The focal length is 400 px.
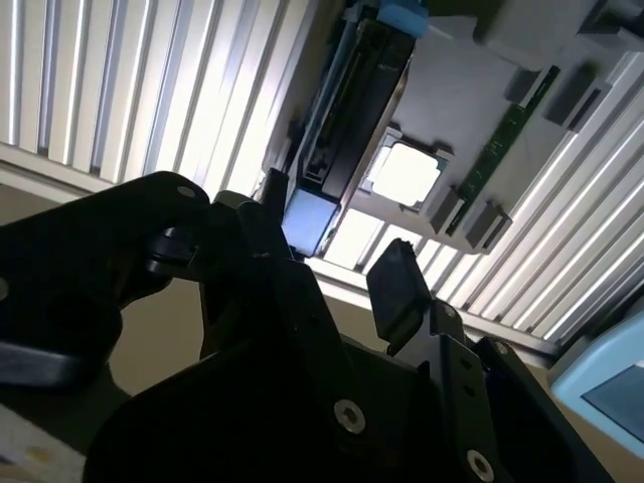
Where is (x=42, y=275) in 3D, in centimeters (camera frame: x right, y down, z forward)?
(-4.5, 0.5, 6.3)

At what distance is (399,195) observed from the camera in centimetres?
31.0

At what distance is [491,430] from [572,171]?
0.32 metres

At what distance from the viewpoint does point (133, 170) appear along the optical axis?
1.055 ft

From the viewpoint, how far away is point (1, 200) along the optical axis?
0.34m

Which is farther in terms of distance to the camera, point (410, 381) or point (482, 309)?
point (482, 309)

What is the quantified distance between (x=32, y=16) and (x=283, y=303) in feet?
1.02

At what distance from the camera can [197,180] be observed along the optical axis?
32.7 cm

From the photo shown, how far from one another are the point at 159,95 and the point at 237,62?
0.06m

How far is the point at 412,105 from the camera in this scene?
28.8cm

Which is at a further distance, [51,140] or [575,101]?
[51,140]

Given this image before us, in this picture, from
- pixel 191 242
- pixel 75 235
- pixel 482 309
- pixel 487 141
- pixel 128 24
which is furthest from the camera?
pixel 482 309

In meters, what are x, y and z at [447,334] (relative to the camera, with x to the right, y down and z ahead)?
(0.031, 0.022, 0.098)

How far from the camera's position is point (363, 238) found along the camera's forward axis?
0.35 m

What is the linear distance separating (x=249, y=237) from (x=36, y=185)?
31.9cm

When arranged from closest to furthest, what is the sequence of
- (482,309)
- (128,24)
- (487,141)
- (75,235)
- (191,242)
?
(75,235) < (191,242) < (128,24) < (487,141) < (482,309)

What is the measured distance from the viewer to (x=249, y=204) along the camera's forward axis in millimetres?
113

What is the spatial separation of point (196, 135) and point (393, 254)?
8.83 inches

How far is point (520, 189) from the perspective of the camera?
326 mm

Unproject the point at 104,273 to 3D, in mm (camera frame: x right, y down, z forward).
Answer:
(-38, 5, 69)

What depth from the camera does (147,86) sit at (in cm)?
28.9

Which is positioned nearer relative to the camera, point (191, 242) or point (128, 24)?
point (191, 242)

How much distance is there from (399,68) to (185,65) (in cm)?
19.9
